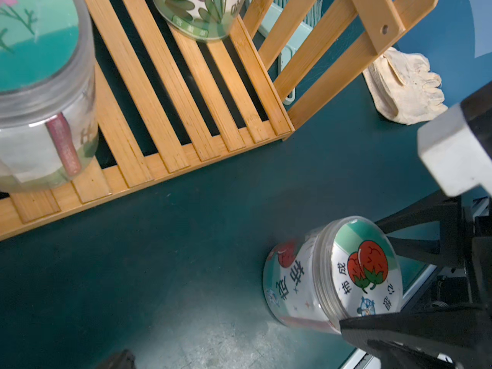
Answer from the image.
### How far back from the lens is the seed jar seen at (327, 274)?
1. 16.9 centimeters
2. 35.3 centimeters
1

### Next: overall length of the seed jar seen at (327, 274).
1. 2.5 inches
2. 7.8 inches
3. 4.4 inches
3

